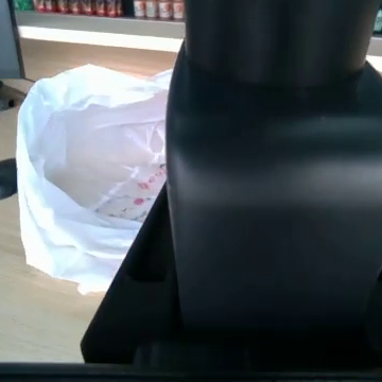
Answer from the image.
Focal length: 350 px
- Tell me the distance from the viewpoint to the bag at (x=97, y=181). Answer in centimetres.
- roughly 51.3 cm
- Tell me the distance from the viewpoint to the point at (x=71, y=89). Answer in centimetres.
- roughly 44.5 cm
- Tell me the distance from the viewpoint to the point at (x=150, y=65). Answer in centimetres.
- roughly 63.7 cm
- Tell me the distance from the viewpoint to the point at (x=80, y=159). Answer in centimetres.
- roughly 51.0 cm
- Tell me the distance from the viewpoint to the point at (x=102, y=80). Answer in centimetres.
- roughly 45.0 cm
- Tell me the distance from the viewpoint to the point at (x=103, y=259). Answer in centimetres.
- roughly 36.6 cm
